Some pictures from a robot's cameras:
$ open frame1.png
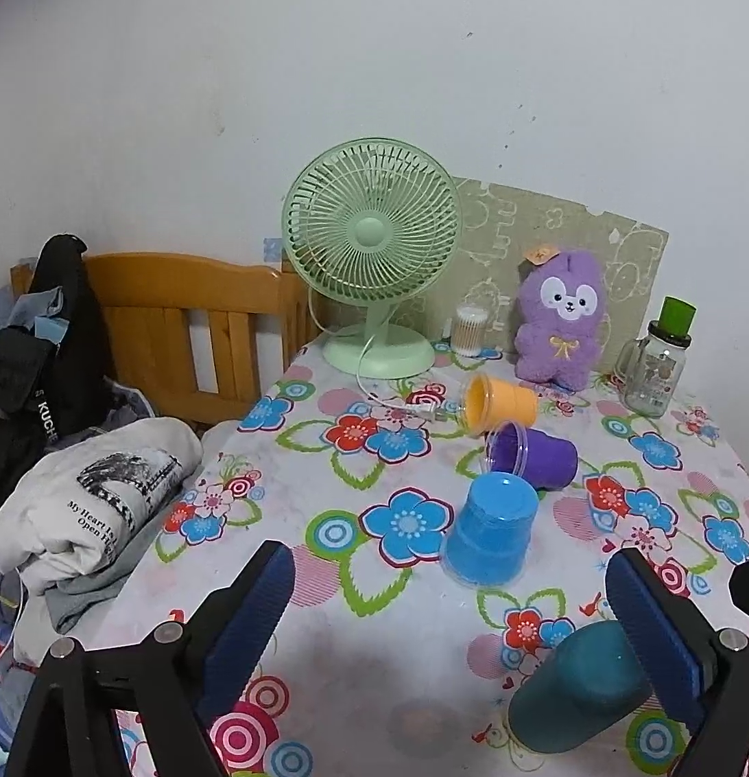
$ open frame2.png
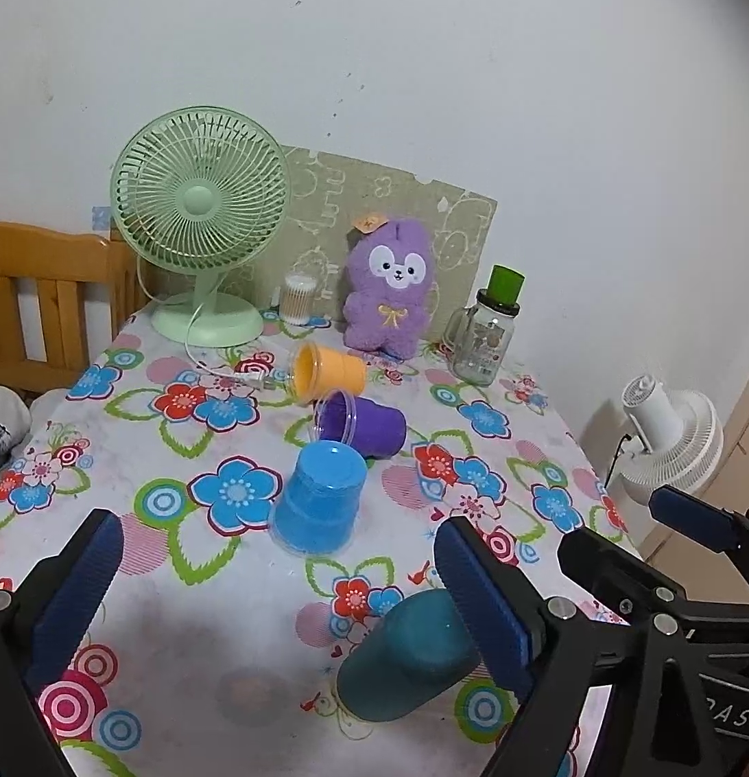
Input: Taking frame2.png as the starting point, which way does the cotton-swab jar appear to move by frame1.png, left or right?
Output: right
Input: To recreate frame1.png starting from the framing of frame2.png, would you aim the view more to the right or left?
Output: left
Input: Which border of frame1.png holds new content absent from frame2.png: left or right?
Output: left
